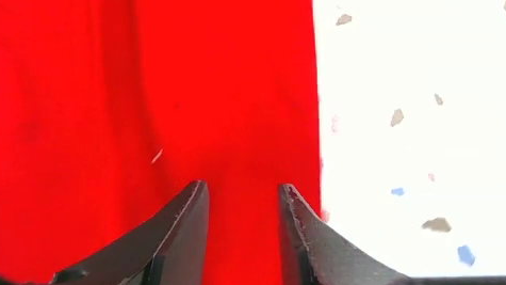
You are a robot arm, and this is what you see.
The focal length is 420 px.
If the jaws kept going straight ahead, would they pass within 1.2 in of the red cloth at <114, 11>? No.
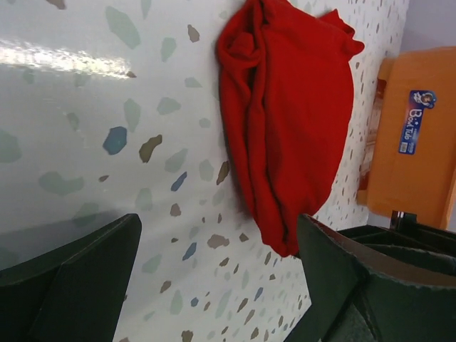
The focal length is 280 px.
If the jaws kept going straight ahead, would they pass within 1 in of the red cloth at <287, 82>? No.
